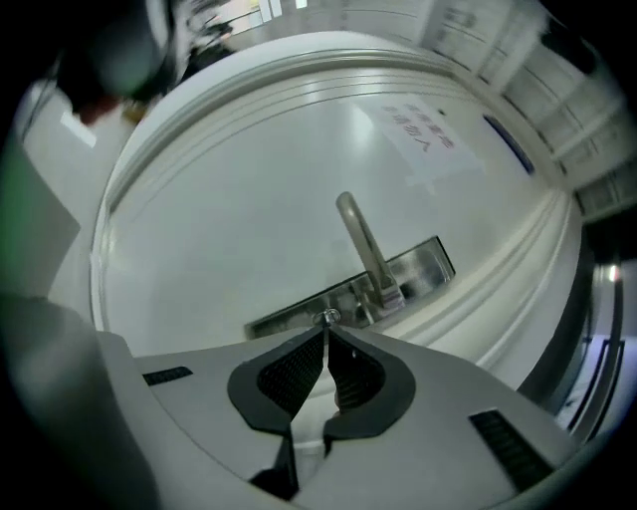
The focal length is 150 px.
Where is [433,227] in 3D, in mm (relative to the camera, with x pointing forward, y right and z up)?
(206, 181, 41)

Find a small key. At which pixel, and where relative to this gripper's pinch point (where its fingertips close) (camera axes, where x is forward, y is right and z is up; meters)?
[325, 317], offset (0.083, 0.014, -0.032)

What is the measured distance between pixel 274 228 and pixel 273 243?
0.025m

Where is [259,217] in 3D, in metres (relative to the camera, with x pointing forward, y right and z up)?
(0.237, -0.102, 0.059)

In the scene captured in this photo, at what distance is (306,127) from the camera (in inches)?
10.80

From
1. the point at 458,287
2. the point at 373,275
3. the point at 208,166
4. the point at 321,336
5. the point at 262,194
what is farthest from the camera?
the point at 208,166

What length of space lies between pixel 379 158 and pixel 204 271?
1.241 feet

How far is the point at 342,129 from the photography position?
0.264 metres

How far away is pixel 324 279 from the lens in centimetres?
20.6

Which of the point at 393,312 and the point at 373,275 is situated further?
the point at 393,312

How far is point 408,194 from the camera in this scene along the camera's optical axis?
221 mm

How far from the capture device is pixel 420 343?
0.151 metres

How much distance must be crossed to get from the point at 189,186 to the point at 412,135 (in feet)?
1.736

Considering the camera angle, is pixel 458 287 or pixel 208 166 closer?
pixel 458 287

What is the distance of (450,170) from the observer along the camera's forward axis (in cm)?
22.5

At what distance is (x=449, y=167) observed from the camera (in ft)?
0.742

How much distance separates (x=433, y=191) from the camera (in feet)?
0.716

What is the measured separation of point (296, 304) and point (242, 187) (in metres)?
0.234
